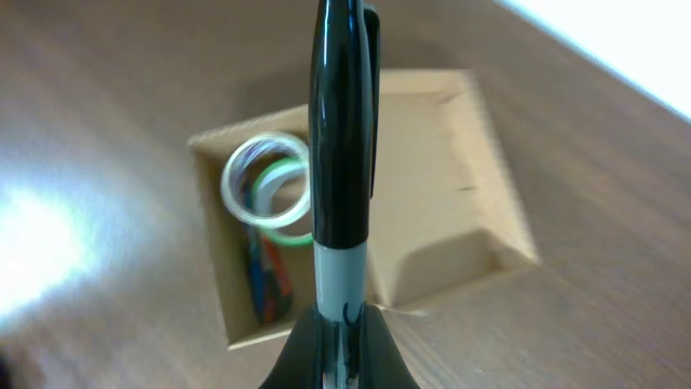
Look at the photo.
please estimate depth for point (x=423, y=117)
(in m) 0.403 metres
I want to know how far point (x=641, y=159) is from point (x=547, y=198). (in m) 0.116 metres
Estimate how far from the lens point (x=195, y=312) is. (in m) 0.392 metres
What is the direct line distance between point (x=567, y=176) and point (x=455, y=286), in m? 0.179 metres
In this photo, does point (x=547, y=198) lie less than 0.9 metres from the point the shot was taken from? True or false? true
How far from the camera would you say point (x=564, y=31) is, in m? 0.418 metres
